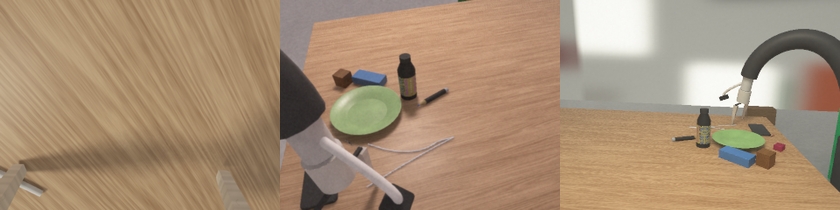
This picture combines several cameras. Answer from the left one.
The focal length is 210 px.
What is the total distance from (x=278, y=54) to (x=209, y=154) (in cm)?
6.4

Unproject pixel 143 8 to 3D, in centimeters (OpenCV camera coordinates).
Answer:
(0.1, -4.2, 9.3)

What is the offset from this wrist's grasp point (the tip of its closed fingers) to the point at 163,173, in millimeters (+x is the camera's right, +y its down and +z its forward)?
(25, 5, 8)

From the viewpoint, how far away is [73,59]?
0.099 meters

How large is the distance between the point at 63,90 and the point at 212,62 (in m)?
0.075

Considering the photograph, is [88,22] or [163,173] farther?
[163,173]

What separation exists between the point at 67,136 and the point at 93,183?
3.5 centimetres

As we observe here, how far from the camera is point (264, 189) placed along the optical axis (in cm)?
13.6

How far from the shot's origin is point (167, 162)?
0.408 feet

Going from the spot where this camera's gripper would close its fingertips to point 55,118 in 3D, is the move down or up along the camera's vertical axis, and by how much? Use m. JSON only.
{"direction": "up", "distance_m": 0.030}

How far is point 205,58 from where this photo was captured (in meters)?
0.102

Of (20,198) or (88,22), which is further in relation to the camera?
(20,198)

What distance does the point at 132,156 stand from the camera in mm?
121

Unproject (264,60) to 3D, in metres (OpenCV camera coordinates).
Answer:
(0.061, -0.022, 0.104)

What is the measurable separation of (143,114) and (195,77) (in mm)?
33

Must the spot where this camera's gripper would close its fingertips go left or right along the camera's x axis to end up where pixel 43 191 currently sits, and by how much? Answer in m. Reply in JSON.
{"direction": "left", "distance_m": 0.048}

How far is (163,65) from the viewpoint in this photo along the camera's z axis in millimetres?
102

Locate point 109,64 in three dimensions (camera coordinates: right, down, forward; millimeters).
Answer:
(-14, -19, 101)

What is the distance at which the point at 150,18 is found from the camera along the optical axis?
9.4 cm

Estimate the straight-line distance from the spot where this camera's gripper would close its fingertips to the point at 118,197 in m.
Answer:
0.025

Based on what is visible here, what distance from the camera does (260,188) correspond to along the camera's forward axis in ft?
0.446

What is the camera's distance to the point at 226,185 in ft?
0.354

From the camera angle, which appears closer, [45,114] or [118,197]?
[45,114]

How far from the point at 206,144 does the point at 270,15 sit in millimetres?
71
